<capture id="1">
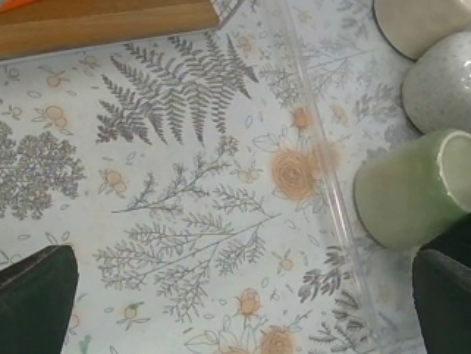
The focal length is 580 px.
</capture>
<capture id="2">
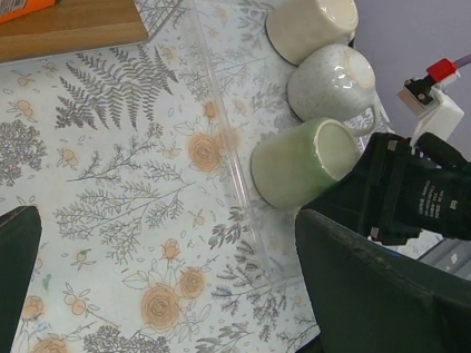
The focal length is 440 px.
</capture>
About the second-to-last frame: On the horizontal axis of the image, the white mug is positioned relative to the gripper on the right.
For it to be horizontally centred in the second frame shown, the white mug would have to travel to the left.
